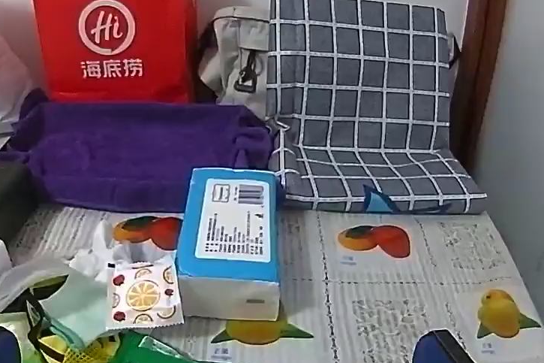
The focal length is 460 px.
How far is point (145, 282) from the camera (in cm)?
37.8
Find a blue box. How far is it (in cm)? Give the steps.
Position in the image: (226, 258)
Edge pixels: (178, 244), (276, 244)
Apparent size = 276 − 178 = 98 px
Actual size ≈ 8.6 cm
Distance = focal length × actual size ÷ apparent size = 460 × 8.6 ÷ 98 = 40.4 cm
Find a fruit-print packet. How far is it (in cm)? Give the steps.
Position in the image: (142, 291)
Edge pixels: (139, 262), (146, 329)
Apparent size = √((146 − 139)² + (329 − 262)²) = 67 px
Actual size ≈ 5.7 cm
Distance = focal length × actual size ÷ apparent size = 460 × 5.7 ÷ 67 = 39.1 cm
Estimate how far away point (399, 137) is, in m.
0.614
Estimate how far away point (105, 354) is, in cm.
35.0
